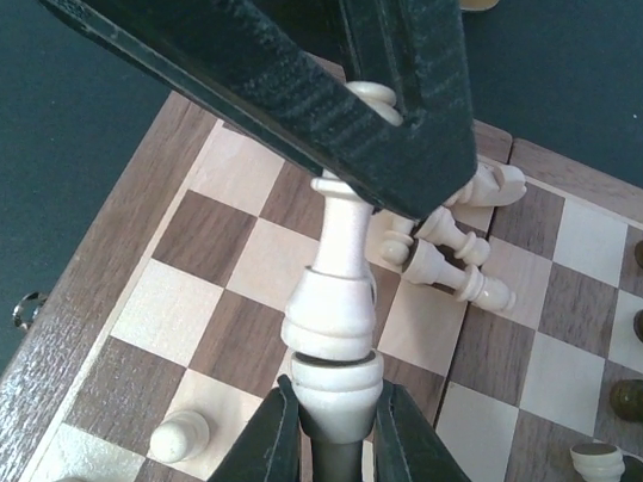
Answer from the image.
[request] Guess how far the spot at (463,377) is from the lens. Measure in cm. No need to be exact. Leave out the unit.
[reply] 17
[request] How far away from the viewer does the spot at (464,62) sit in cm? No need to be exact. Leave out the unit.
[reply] 7
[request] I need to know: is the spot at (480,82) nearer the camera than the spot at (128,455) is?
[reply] no
